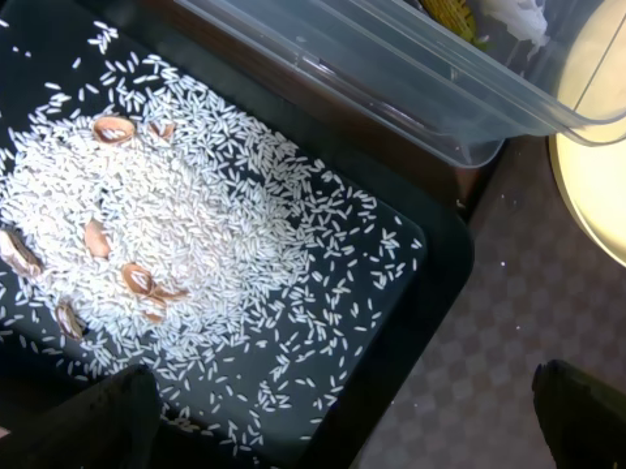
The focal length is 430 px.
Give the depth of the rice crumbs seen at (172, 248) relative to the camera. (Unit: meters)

0.229 m

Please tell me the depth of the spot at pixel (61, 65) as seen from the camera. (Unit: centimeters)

22.0 cm

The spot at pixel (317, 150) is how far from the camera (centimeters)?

22.9 cm

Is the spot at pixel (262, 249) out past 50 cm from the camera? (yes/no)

no

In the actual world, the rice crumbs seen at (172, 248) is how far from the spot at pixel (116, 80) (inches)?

3.5 in

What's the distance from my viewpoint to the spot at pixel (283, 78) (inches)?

9.0 in

